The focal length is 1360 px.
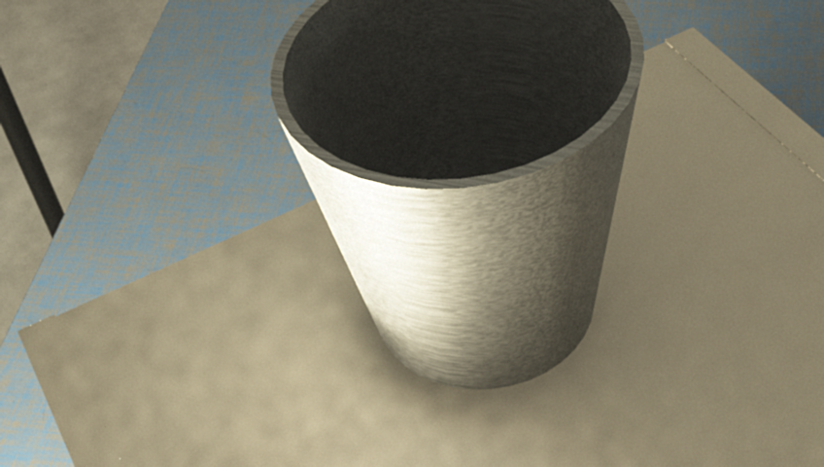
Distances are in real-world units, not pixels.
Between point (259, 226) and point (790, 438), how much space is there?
17.2 cm

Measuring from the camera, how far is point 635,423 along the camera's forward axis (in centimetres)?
35.8

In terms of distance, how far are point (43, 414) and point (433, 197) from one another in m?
0.699

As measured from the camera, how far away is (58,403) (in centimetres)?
38.5

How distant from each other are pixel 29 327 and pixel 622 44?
0.644 feet

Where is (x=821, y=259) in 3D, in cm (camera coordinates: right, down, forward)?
(11.7, 0.7, 38.9)

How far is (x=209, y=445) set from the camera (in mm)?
370

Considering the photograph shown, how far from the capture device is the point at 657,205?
0.411m

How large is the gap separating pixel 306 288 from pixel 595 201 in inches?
4.43

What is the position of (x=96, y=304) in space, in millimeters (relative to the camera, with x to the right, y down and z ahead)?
(-95, 21, 411)

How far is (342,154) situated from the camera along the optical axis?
1.206 feet

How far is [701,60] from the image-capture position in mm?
454

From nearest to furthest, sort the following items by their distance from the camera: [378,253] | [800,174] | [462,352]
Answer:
[378,253], [462,352], [800,174]

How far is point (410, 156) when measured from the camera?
0.390 metres

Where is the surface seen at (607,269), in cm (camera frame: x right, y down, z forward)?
(5.7, 1.0, 39.6)

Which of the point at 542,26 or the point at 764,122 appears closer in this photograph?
the point at 542,26

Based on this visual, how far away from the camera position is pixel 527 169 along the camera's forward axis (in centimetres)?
29.8

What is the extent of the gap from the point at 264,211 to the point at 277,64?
71.8cm

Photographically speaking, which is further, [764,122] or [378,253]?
[764,122]

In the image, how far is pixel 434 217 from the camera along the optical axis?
30.6cm

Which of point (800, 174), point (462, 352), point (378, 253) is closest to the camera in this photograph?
point (378, 253)

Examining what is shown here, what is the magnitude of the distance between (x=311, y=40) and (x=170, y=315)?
10.4cm
